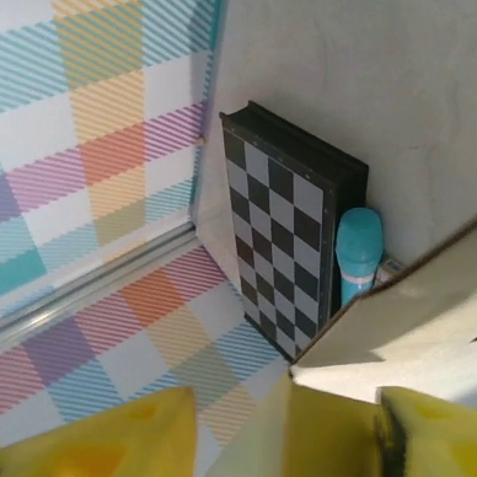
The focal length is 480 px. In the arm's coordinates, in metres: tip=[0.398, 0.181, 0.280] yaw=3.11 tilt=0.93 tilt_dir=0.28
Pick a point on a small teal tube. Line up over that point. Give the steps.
Small teal tube: pixel (360, 234)
Where the gripper would land: right of the picture
Offset right in the picture ~ -0.181 m
Offset up in the picture ~ -0.204 m
Picture right, in the arm's axes = (cos(yaw), sin(yaw)) = (cos(3.11), sin(3.11)) = (-1.000, 0.032)
Picture up, in the arm's axes = (-sin(yaw), cos(yaw)) = (-0.032, -1.000)
Move = offset right * picture right + offset up * picture up = -0.181 * (-1.000, 0.032) + (-0.204) * (-0.032, -1.000) = (0.188, 0.198) m
Target = tip + move = (0.398, 0.181) + (0.188, 0.198) = (0.586, 0.379) m
Length of the move = sqrt(0.188**2 + 0.198**2) = 0.273 m
Lined up before the move (within 0.02 m)? 0.273 >= 0.02, so no
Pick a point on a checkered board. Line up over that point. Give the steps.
Checkered board: pixel (291, 183)
Where the gripper would land: right of the picture
Offset right in the picture ~ -0.267 m
Offset up in the picture ~ -0.191 m
Picture right, in the arm's axes = (cos(yaw), sin(yaw)) = (cos(3.11), sin(3.11)) = (-1.000, 0.032)
Picture up, in the arm's axes = (-sin(yaw), cos(yaw)) = (-0.032, -1.000)
Move = offset right * picture right + offset up * picture up = -0.267 * (-1.000, 0.032) + (-0.191) * (-0.032, -1.000) = (0.273, 0.182) m
Target = tip + move = (0.398, 0.181) + (0.273, 0.182) = (0.671, 0.363) m
Length of the move = sqrt(0.273**2 + 0.182**2) = 0.328 m
Lined up before the move (within 0.02 m)? 0.328 >= 0.02, so no
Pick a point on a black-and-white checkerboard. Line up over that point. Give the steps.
Black-and-white checkerboard: pixel (275, 203)
Where the gripper would land: right of the picture
Offset right in the picture ~ -0.294 m
Offset up in the picture ~ -0.231 m
Picture right, in the arm's axes = (cos(yaw), sin(yaw)) = (cos(3.11), sin(3.11)) = (-1.000, 0.032)
Picture up, in the arm's axes = (-sin(yaw), cos(yaw)) = (-0.032, -1.000)
Move = offset right * picture right + offset up * picture up = -0.294 * (-1.000, 0.032) + (-0.231) * (-0.032, -1.000) = (0.301, 0.222) m
Target = tip + move = (0.398, 0.181) + (0.301, 0.222) = (0.699, 0.403) m
Length of the move = sqrt(0.301**2 + 0.222**2) = 0.374 m
Lined up before the move (within 0.02 m)? 0.374 >= 0.02, so no
